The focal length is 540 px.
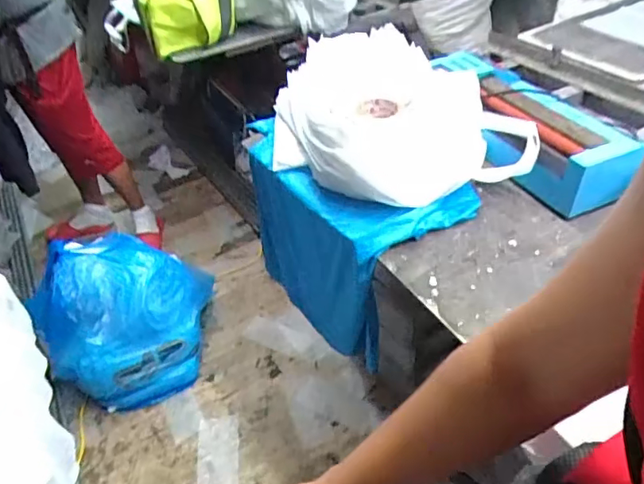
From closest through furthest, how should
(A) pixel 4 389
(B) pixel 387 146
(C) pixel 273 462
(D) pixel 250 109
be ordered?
(A) pixel 4 389 < (B) pixel 387 146 < (C) pixel 273 462 < (D) pixel 250 109

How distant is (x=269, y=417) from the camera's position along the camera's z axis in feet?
5.04

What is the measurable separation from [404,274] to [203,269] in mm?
1213

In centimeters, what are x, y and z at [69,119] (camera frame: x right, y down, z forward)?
(-85.0, -41.4, 181.4)

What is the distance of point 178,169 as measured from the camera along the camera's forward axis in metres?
2.59

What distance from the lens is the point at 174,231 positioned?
224.0 cm

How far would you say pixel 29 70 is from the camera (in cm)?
176.7

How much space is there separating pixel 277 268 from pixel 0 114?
52.25 inches

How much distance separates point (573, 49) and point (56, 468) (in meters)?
1.51

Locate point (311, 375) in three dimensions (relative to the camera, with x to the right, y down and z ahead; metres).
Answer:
(-0.033, 0.407, 1.647)

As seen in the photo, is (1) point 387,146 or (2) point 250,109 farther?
(2) point 250,109

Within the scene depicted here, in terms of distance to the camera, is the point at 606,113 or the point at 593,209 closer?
the point at 593,209

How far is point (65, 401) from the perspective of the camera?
5.282ft

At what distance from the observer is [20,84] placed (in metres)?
1.80

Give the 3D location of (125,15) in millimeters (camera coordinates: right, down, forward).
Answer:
(-743, -854, 2034)

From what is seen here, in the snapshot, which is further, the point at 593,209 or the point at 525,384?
the point at 593,209

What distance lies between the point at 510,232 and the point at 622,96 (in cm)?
64.5

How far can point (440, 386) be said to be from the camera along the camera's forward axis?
421mm

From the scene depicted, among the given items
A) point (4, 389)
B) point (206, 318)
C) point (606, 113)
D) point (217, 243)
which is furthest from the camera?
point (217, 243)

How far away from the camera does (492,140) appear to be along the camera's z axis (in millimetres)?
1016

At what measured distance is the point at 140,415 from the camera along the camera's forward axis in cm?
159.5

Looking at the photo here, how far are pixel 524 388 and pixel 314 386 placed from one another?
128.8cm

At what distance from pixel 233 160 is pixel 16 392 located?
1601 millimetres
